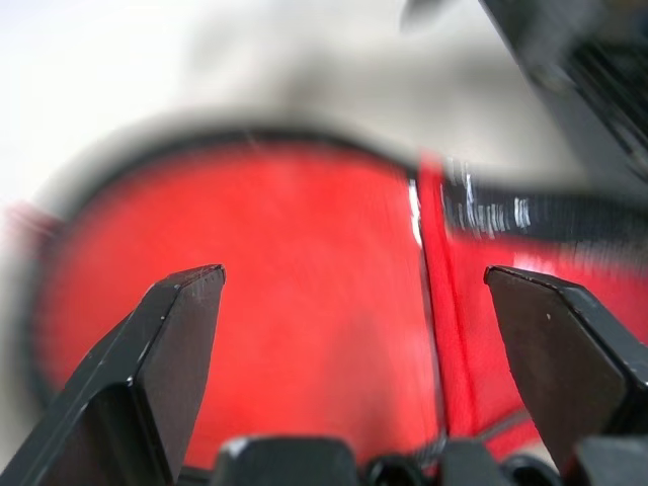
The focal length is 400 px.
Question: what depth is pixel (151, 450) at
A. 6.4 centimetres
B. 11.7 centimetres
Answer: A. 6.4 centimetres

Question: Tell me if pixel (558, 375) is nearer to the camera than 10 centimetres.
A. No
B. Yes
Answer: B. Yes

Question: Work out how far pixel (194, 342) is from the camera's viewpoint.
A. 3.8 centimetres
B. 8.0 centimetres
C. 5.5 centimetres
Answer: B. 8.0 centimetres

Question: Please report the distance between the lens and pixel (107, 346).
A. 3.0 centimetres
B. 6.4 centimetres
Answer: B. 6.4 centimetres

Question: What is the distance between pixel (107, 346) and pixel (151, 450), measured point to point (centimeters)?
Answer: 1.8 centimetres

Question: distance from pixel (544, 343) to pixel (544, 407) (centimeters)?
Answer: 1.2 centimetres

